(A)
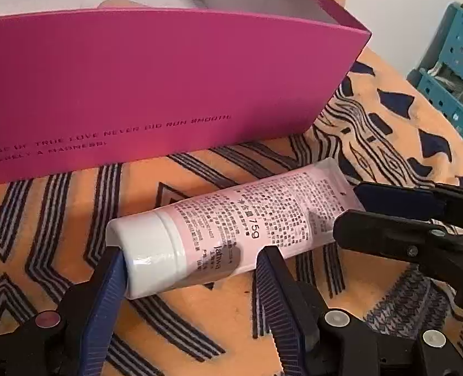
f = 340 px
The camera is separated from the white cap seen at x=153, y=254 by 11.7 centimetres.
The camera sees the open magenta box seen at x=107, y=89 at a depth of 14.9 centimetres.
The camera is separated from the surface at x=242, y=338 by 16.0 centimetres.
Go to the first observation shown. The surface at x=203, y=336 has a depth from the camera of 15.5 centimetres.
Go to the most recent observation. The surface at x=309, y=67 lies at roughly 20.9 centimetres from the camera.
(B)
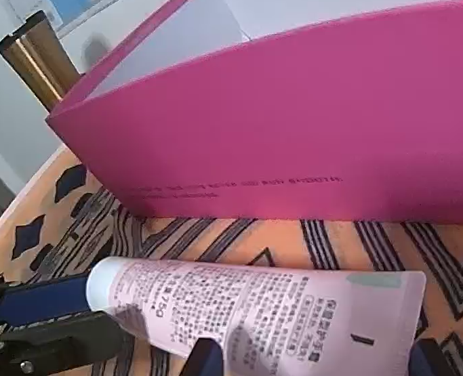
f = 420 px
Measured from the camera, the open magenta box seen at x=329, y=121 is 16.0 centimetres away.
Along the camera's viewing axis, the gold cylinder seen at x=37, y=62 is 51.4 centimetres out.
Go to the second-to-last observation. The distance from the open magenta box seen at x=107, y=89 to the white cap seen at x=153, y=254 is 8.3 centimetres.
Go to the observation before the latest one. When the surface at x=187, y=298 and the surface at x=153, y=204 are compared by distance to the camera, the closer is the surface at x=187, y=298.
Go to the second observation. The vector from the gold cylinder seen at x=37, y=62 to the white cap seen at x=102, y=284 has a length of 45.1 centimetres.
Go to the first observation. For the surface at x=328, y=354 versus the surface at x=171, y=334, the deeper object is the surface at x=171, y=334.
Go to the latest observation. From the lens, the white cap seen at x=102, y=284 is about 17.9 centimetres away.
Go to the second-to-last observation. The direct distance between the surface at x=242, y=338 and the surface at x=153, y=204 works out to 9.1 centimetres.
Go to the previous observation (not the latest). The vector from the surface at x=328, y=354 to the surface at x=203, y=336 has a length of 9.5 centimetres.
